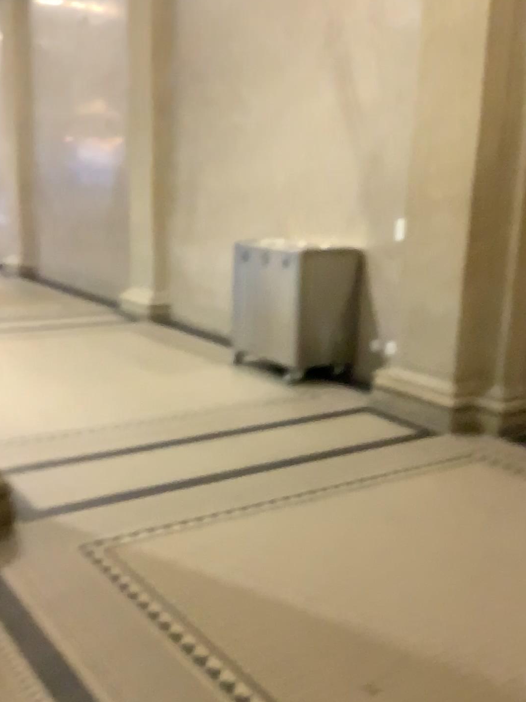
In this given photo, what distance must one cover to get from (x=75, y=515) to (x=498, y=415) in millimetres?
2587

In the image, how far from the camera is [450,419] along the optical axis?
490 centimetres

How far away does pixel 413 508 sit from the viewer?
3.71 m

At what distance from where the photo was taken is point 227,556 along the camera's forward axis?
10.4 ft

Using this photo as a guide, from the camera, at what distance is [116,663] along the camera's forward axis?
244 centimetres

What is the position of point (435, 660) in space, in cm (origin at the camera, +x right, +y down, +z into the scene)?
(54, 97, 250)

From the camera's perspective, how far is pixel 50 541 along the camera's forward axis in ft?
10.7

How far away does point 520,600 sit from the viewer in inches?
113

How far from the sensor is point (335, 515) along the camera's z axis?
3.61 meters

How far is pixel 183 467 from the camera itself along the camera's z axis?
4156 mm

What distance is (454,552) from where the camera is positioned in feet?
10.7

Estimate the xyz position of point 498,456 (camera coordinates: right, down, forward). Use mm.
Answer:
(1292, 579, 4421)

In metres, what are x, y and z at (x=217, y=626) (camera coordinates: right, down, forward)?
(-0.15, 0.92, 2.65)
